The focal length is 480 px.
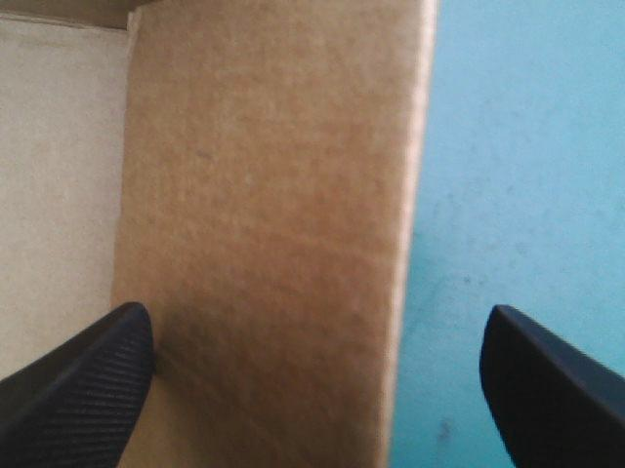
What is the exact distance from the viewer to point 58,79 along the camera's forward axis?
175mm

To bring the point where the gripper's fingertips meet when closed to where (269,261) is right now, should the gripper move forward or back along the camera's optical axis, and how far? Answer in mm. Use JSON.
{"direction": "back", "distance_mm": 28}

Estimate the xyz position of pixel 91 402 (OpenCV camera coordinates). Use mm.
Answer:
(-42, 36, 92)

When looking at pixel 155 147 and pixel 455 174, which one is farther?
pixel 455 174

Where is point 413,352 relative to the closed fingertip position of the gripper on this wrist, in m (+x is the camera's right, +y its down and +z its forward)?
(0.038, 0.022, 0.064)

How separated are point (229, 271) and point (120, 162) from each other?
3.73 inches

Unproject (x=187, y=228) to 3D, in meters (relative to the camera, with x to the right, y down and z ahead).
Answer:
(-0.031, 0.004, 0.123)

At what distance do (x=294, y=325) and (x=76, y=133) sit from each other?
0.430 feet

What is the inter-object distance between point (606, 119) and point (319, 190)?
0.148 m

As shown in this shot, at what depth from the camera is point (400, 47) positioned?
0.070 metres

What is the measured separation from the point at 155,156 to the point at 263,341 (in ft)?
0.241

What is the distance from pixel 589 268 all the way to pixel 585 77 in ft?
0.234

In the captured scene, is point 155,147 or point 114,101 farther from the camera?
point 114,101

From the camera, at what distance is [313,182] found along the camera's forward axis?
0.084 m

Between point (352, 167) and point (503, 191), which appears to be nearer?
point (352, 167)

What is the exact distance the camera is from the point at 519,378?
0.103 m

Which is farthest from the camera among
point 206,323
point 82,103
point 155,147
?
point 82,103

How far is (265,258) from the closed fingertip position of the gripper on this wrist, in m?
0.037

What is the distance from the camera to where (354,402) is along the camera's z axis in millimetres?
76

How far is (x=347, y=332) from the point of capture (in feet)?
0.253

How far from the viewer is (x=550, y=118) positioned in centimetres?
18.0

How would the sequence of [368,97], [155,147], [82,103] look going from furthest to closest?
[82,103]
[155,147]
[368,97]

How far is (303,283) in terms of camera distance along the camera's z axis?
0.086 m

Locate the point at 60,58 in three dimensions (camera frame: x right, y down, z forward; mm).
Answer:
(-90, -55, 174)

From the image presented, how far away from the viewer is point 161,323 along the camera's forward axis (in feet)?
0.436

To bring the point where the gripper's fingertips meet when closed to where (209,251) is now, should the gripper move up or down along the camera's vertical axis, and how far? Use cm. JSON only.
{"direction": "up", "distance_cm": 2.3}

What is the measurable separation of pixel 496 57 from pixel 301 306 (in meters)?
0.137
